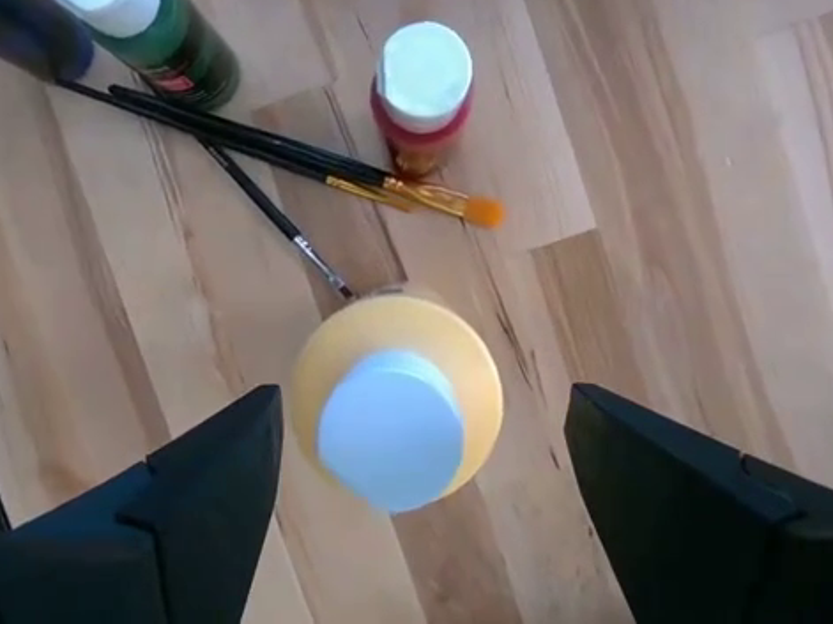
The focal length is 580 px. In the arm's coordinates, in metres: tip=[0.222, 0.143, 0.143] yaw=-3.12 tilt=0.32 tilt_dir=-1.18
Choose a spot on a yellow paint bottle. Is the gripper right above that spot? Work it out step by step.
Yellow paint bottle: pixel (395, 403)
Spot straight below the gripper: (435, 405)
Error right in the image: about -0.007 m
Error up in the image: about 0.001 m
Image right, in the arm's axes = (cos(yaw), sin(yaw)) = (cos(-3.12), sin(-3.12)) = (-1.000, -0.022)
Image up, in the arm's axes = (-sin(yaw), cos(yaw)) = (0.022, -1.000)
Move = error right * image right + error up * image up = -0.007 * (-1.000, -0.022) + 0.001 * (0.022, -1.000) = (0.007, -0.001) m
Target = tip + move = (0.222, 0.143) + (0.007, -0.001) = (0.229, 0.142) m
Length of the move = sqrt(0.007^2 + (-0.001)^2) = 0.007 m
Lined up (within 0.02 m)? 0.007 < 0.02, so yes
